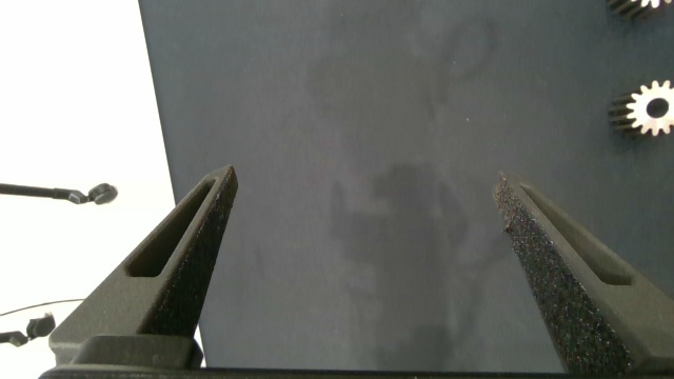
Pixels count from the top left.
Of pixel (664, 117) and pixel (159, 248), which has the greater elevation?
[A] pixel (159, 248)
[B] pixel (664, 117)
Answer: A
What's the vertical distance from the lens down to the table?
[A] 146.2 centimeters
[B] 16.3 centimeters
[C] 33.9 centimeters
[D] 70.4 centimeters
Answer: C
